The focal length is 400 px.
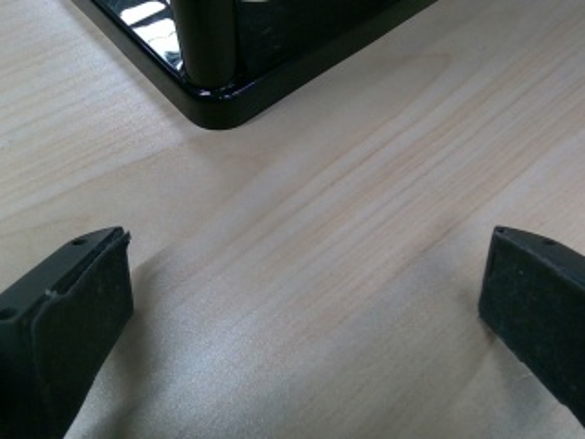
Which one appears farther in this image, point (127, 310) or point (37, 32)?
point (37, 32)

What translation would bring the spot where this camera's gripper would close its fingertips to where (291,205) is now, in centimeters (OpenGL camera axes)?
(-0.3, 1.1, 0.2)

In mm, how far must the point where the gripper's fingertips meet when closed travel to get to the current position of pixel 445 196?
44

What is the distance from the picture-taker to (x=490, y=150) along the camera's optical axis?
0.126 meters

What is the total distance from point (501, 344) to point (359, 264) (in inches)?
1.51

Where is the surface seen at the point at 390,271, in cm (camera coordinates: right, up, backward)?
(2.5, -1.4, -10.5)

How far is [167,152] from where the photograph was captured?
0.118 meters

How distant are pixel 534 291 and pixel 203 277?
7.2cm

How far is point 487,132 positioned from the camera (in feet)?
0.424

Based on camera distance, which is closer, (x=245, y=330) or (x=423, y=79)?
(x=245, y=330)

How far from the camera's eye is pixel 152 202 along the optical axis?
109 mm

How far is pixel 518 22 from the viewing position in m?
0.156

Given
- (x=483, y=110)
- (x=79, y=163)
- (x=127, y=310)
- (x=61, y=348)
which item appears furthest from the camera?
(x=483, y=110)

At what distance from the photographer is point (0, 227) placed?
0.103 metres

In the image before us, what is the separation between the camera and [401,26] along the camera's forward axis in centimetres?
15.1

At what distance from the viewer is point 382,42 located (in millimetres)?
146

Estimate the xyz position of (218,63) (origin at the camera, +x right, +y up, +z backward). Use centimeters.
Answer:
(-2.1, 4.3, -10.9)

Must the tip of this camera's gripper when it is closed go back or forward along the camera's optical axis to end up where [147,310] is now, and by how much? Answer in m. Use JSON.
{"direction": "back", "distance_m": 0.018}

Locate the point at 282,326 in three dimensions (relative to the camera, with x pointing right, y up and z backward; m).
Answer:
(-0.003, -0.026, -0.096)

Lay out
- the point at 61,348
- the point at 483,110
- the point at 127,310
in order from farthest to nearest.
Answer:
the point at 483,110 > the point at 127,310 > the point at 61,348

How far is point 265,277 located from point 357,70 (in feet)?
0.267

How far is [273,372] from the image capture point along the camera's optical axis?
92 millimetres

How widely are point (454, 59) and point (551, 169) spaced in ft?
0.167

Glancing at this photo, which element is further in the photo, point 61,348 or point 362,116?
point 362,116

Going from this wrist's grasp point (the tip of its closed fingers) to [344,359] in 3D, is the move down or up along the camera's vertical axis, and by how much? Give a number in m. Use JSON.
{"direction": "down", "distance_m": 0.025}

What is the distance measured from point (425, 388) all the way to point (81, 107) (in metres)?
0.128

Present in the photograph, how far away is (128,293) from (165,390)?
2.4cm
